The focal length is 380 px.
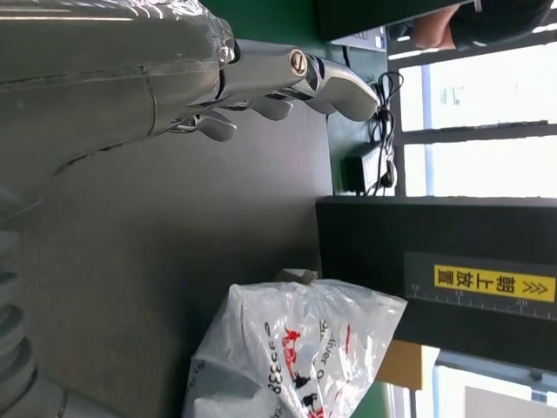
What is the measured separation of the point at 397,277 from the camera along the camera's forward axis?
1.107 ft

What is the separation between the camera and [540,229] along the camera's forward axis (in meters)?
0.271

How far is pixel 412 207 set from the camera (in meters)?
0.317

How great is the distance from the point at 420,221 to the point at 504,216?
0.061 m

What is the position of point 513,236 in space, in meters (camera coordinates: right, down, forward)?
(0.176, 0.021, 0.282)

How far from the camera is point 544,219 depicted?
26.8 cm

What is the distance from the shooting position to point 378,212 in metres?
0.334

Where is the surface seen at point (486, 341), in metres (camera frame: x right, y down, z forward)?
(0.172, 0.110, 0.310)

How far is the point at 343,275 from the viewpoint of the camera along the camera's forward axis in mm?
366

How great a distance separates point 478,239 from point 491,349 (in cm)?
9.4

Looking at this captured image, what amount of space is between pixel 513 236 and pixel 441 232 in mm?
51

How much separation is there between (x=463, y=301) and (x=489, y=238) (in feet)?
0.195

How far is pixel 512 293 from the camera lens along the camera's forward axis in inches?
11.46

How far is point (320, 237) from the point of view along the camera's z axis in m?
0.370

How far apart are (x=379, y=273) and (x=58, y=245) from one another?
270 mm

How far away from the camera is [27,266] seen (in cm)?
13.7

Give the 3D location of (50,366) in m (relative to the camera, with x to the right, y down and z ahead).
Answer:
(-0.088, 0.061, 0.144)
